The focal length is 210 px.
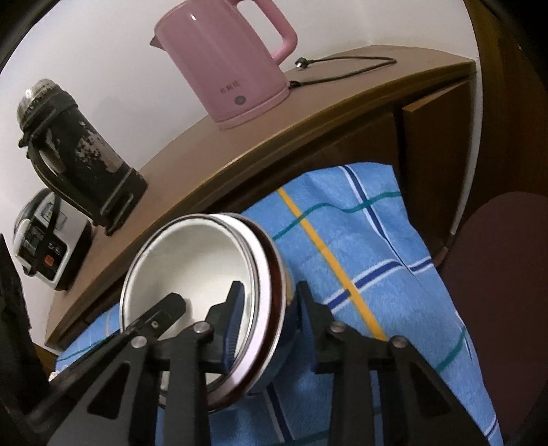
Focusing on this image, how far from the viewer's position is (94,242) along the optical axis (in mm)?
362

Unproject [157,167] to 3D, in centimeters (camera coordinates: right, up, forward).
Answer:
(-24.0, 14.7, 39.6)

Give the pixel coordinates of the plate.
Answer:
[274, 292]

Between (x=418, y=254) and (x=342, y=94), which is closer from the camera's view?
(x=418, y=254)

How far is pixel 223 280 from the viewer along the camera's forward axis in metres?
0.142

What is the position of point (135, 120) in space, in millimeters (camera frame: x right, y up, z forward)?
(-363, 316, 431)

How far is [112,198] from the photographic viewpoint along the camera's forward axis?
0.883 feet

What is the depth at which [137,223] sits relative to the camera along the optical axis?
254mm

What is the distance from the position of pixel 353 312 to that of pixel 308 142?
0.618 feet

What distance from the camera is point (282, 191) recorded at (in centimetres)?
21.7

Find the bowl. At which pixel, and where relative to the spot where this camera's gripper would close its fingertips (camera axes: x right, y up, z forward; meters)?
(192, 261), offset (-0.056, 0.017, 0.016)

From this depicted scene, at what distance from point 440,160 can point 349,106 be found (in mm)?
258

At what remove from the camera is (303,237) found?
0.168 m

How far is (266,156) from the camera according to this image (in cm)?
21.5

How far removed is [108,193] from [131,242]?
4.66 inches

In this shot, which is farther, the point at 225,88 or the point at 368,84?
the point at 225,88

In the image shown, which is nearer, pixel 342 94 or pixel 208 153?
pixel 342 94

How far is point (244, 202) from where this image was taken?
24.7cm

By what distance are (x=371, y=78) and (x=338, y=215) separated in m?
0.227
